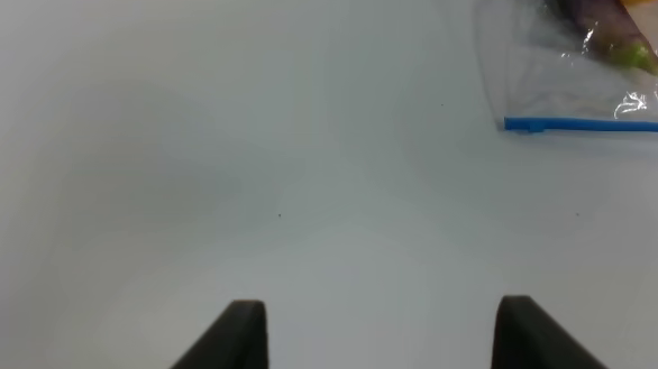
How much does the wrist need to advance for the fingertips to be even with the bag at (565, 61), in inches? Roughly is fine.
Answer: 16in
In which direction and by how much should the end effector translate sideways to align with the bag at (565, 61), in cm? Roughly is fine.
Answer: right by 15cm
